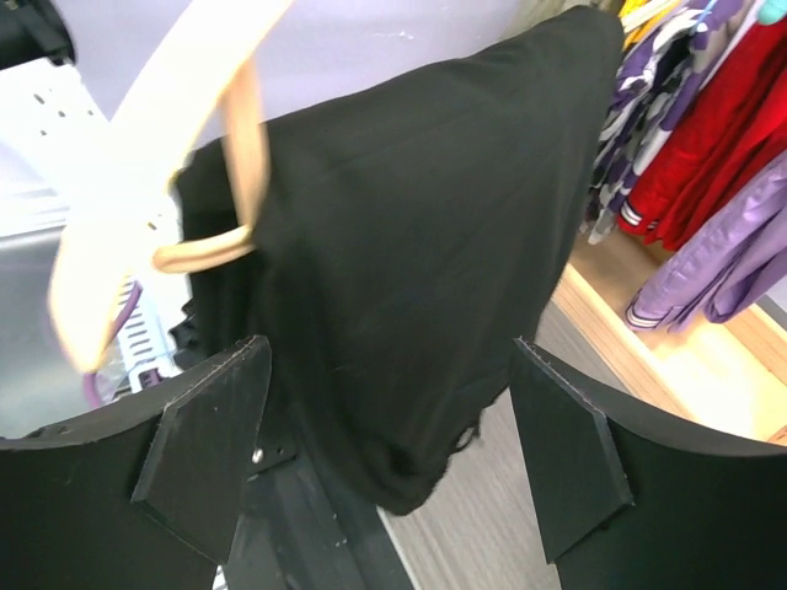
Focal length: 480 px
lateral delta fingertips to the purple garment located at column 733, row 261
(in millimeters) Format: JSON Positive means right. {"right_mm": 320}
In gripper-forward terms, how far away is the purple garment located at column 733, row 261 from the tips, in millimeters? Format: JSON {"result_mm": 231}
